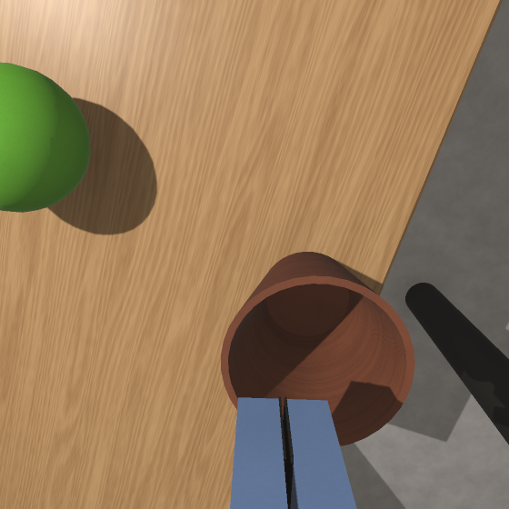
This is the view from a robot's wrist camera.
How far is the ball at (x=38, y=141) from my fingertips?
Distance is 145 mm.

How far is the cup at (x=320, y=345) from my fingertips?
Distance is 109 mm.

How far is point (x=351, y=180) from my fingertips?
Distance is 138 mm.

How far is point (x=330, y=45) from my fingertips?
Distance is 175 mm.

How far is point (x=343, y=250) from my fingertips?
Distance is 125 mm.

